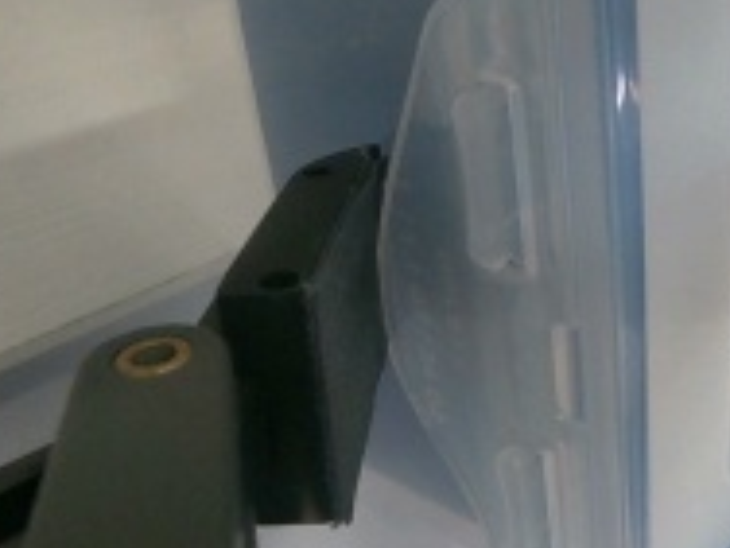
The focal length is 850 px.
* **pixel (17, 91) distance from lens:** 14.6 centimeters
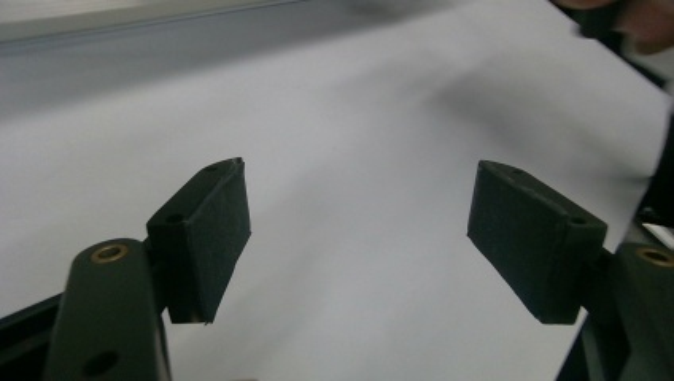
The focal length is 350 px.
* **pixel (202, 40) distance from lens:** 22.3 centimeters
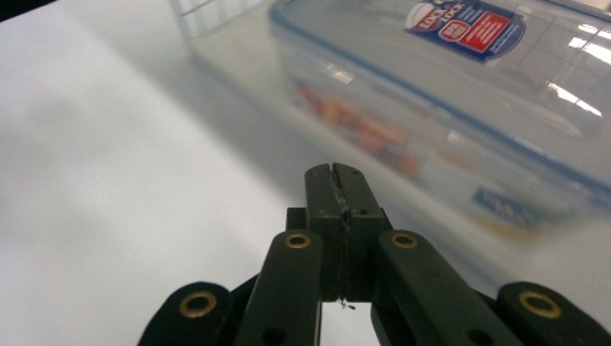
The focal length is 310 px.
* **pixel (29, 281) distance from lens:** 17.8 centimeters
